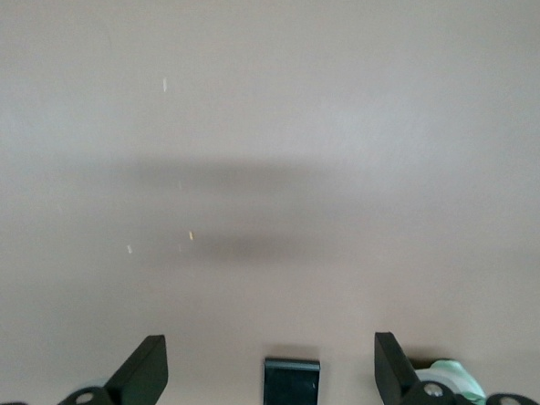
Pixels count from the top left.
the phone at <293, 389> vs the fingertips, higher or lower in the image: Lower.
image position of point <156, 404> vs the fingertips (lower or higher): Lower.
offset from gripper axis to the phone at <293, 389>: 12 mm right / 201 mm down.
